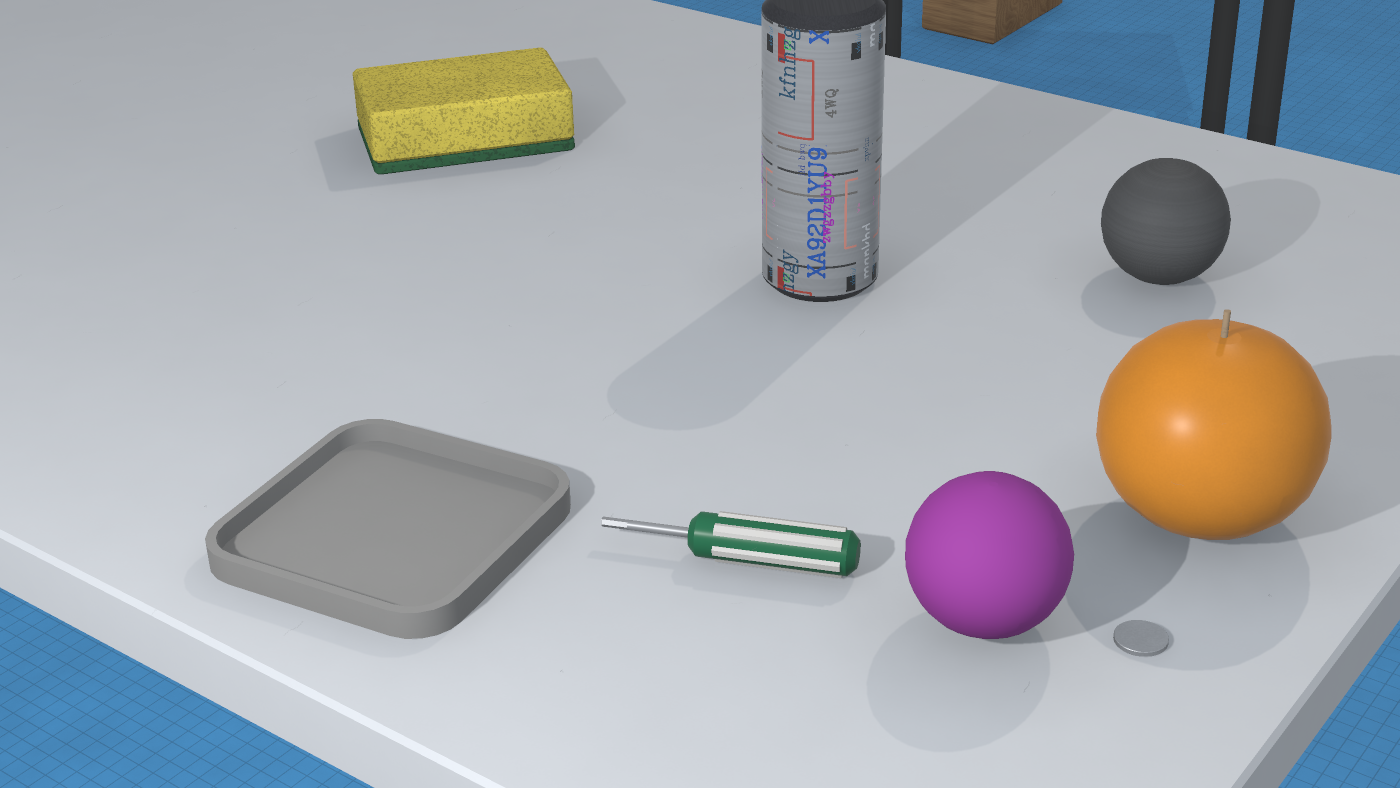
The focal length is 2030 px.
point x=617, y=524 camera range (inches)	29
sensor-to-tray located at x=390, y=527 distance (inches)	30
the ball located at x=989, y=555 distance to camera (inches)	26
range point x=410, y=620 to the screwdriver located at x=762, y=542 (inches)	5
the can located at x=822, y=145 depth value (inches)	34
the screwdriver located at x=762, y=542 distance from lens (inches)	29
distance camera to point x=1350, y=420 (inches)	32
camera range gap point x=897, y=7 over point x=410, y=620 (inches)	65
